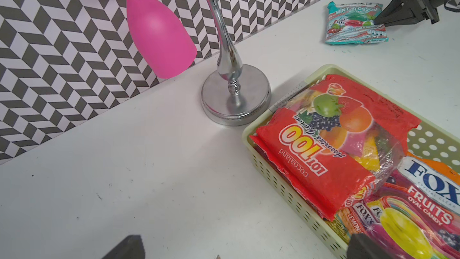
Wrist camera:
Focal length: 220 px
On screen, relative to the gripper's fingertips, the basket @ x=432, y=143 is higher.
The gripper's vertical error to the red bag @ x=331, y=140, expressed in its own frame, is 57 millimeters down.
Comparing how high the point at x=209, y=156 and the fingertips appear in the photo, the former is higher.
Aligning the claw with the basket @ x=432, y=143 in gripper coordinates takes 276 millimeters right and 80 millimeters down.
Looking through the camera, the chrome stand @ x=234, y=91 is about 437 millimeters away.
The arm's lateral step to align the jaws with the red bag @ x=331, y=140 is 117 millimeters right.
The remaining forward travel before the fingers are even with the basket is 194 millimeters.
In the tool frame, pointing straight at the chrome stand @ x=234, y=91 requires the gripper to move down.
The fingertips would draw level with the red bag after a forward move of 163 millimeters.
